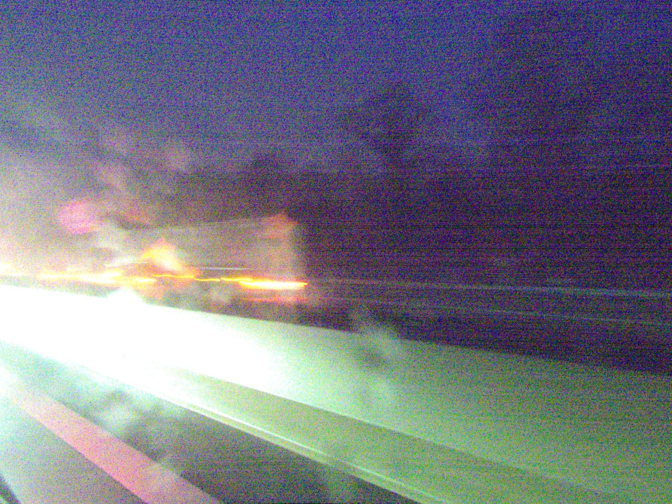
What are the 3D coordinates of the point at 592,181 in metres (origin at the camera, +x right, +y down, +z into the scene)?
(18.72, -5.03, 32.09)

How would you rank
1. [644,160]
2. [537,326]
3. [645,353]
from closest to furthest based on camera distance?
[645,353] < [537,326] < [644,160]

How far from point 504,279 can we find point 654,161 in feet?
38.1

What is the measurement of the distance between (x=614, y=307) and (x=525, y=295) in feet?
15.4

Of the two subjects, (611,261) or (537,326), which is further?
(611,261)

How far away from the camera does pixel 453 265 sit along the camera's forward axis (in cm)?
3645

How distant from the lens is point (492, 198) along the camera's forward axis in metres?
39.0

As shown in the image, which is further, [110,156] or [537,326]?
[537,326]

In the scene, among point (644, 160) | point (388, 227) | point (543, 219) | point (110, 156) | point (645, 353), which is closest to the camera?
point (110, 156)

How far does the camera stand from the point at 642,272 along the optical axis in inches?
1132

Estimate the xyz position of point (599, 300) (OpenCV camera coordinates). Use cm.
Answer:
(1506, 268, 2526)

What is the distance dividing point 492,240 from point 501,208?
259 inches

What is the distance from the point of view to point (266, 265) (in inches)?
836

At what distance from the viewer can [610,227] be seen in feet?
106

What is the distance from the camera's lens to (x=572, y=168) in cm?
3000

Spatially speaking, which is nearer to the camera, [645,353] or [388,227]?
[645,353]

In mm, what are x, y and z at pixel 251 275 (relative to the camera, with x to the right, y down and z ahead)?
(-4474, 1183, 21790)

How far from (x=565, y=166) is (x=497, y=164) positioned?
9.02 m

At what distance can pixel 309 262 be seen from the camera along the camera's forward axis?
2232 centimetres

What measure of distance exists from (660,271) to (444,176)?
2704 cm

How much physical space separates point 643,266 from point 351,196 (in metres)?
23.0

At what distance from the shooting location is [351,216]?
4134 centimetres

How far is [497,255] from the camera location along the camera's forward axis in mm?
35786
